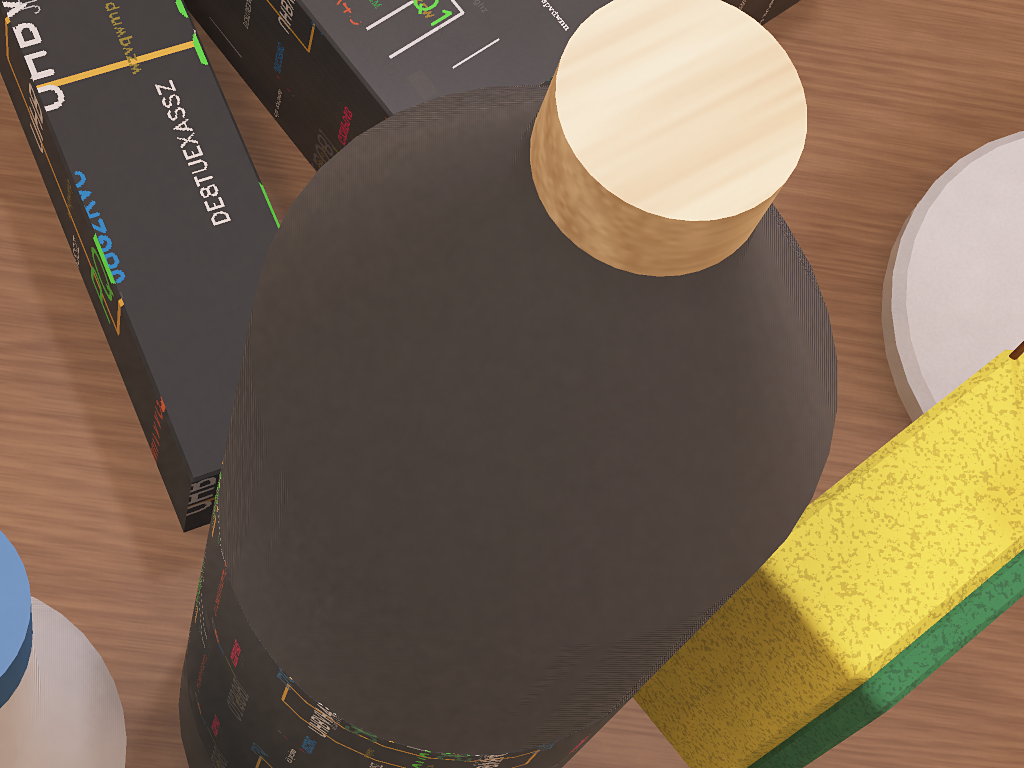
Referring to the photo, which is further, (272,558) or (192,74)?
(192,74)

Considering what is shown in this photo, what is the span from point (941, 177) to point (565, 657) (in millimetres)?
323

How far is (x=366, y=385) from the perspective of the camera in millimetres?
308

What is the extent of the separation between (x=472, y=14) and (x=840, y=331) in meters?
0.14

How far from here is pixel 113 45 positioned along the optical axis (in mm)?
556

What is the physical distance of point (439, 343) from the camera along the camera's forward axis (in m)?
0.30

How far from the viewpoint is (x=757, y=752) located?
442mm

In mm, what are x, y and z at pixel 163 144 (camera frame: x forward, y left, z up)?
(549, 84, 57)

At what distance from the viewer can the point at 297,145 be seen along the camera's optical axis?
59.8cm

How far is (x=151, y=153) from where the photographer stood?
21.55 inches

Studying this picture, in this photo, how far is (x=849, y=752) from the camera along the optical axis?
22.36 inches

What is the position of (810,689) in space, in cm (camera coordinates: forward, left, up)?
(40.1, -5.2, -5.4)

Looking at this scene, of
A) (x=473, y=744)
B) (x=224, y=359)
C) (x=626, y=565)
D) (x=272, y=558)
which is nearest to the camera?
(x=626, y=565)

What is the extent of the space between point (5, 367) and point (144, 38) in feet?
0.29

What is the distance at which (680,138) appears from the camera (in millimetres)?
263

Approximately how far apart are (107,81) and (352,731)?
0.715 ft

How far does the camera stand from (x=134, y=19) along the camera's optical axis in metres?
0.56

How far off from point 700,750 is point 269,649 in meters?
0.11

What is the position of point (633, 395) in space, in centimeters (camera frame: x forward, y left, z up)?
(29.1, -1.5, -0.1)

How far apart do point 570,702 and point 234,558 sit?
64 mm

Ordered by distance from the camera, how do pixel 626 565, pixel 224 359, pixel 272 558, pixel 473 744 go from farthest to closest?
pixel 224 359 → pixel 473 744 → pixel 272 558 → pixel 626 565
